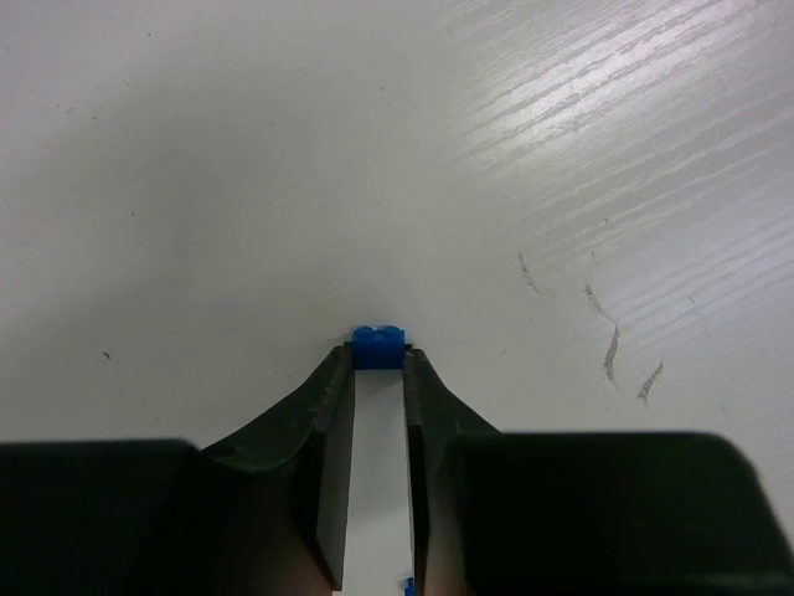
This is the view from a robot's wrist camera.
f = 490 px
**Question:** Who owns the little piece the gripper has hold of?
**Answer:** I can't tell from the photo who owns it.

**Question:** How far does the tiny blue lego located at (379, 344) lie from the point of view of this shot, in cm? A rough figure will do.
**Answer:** 14 centimetres

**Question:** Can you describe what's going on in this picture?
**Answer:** Two dark gripper fingers reach in from the bottom and hold a small blue brick-like piece between their tips. Beneath them is a pale, whitish surface with faint grain, a few dark scuff marks and a shiny patch of light at the upper right. A bit of something else blue peeks out at the bottom edge.

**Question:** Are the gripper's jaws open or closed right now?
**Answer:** Closed around a small object

